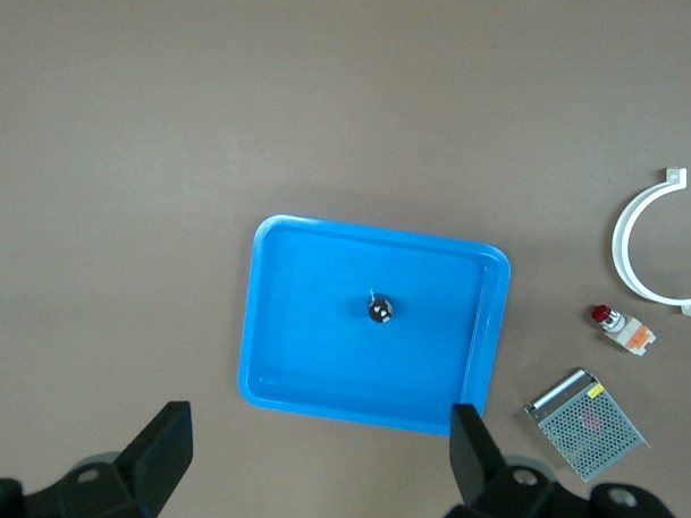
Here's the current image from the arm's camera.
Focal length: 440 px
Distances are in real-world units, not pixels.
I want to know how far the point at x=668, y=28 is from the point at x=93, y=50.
74.1 cm
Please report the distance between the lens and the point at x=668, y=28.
55.5 cm
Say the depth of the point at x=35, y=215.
60.0 cm
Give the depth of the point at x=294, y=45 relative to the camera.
56.8 cm
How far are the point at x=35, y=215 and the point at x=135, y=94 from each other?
21.7 cm
